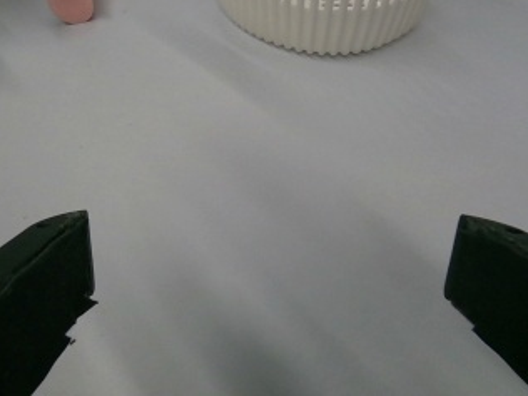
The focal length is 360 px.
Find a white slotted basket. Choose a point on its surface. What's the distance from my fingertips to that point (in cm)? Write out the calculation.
Where the fingertips would meet: pixel (260, 216), depth ~ 11.2 cm
White slotted basket: pixel (321, 24), depth ~ 20.6 cm
Ahead = object depth - fingertip depth = 20.6 - 11.2 = 9.4 cm
Right of the fingertips ~ 4.2 cm
Down from the fingertips ~ -10.4 cm
Straight-line distance = sqrt(ahead**2 + right**2 + down**2) = sqrt(9.4**2 + 4.2**2 + (-10.4)**2) = 14.6 cm
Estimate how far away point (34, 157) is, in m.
0.20
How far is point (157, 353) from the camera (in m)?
0.14
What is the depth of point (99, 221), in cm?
17.1
